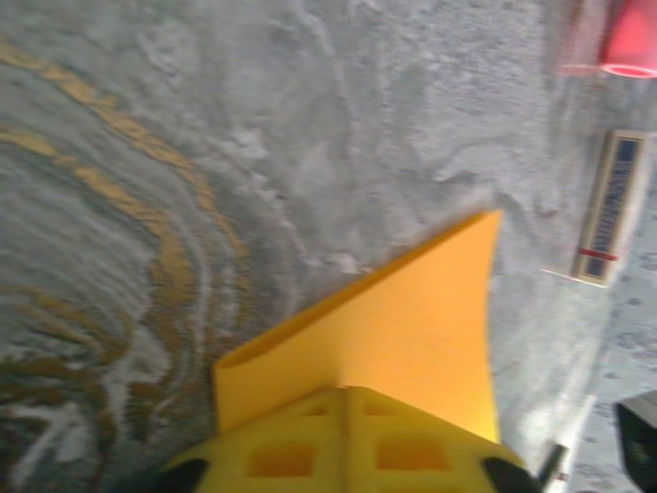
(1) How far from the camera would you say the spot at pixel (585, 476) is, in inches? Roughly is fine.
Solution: Approximately 26 inches.
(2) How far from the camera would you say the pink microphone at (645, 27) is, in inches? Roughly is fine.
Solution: Estimated at 7 inches.
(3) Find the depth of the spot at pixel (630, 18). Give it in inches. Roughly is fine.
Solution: The camera is 7 inches from the spot at pixel (630, 18).
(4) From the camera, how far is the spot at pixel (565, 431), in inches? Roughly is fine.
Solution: 19 inches, roughly.
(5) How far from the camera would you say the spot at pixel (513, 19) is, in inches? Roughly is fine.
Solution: I'd say 4 inches.
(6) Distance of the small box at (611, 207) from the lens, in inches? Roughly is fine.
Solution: That's 10 inches.
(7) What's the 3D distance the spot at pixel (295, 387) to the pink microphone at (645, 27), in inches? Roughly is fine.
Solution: approx 8 inches
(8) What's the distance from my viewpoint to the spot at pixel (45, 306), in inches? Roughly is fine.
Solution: 2 inches.
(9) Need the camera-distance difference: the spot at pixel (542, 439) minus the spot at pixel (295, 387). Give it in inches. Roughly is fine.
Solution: 11 inches behind.
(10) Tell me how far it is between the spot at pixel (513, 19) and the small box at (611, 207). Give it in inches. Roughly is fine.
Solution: ~7 inches
